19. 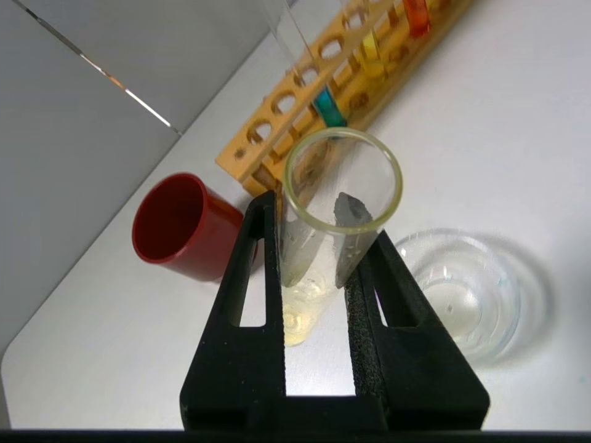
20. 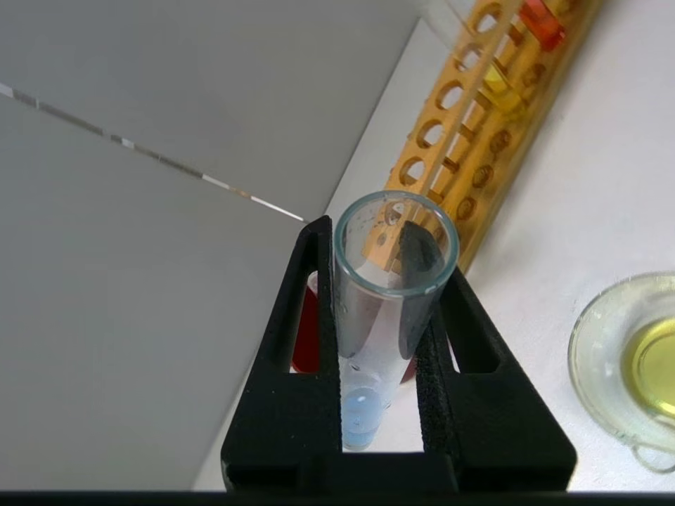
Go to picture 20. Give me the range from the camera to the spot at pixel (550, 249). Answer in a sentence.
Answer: I'd estimate 322 millimeters.
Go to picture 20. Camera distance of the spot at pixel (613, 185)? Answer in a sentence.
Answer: Its depth is about 303 millimeters.
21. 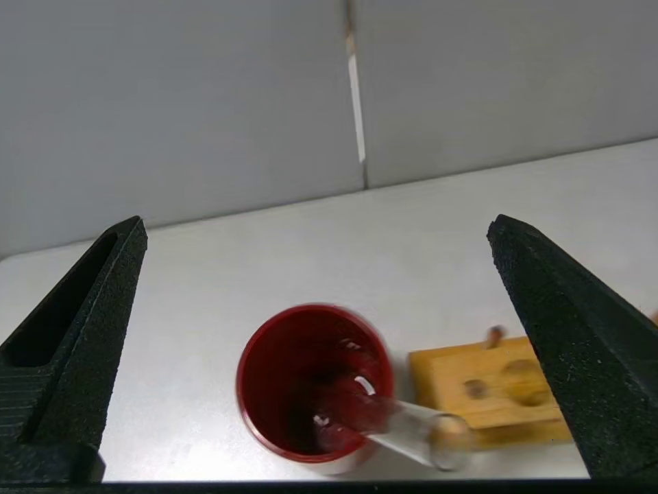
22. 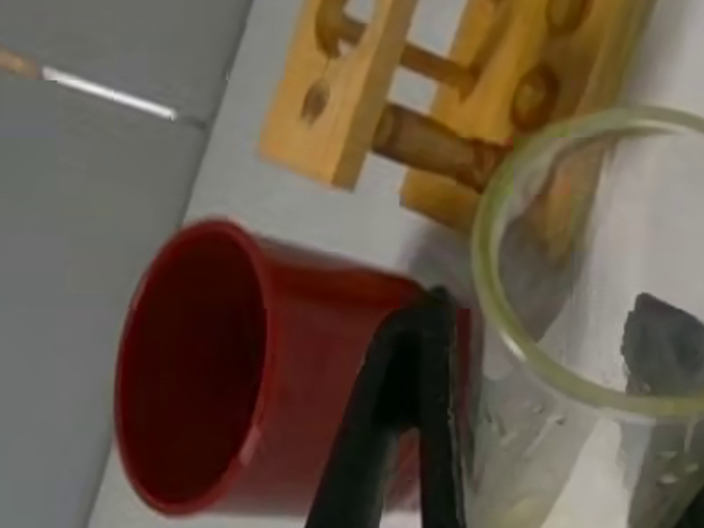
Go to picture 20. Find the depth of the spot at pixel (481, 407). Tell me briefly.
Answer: Maybe 74 millimeters.
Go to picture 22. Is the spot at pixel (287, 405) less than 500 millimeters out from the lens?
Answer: Yep
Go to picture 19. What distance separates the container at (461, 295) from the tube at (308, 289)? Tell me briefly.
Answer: 210 millimeters or so.
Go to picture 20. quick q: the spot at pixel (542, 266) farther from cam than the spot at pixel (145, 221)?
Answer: Nope
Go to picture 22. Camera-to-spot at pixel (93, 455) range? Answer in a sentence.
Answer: I'd say 533 millimeters.
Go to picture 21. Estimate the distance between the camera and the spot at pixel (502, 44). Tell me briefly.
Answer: 300 millimeters or so.
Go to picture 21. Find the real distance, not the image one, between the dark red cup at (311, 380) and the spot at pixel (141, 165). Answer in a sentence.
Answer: I'd say 219 millimeters.
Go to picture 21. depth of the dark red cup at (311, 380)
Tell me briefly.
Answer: Somewhere near 307 millimeters.
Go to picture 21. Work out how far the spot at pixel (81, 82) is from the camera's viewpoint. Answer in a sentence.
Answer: Its depth is about 285 millimeters.
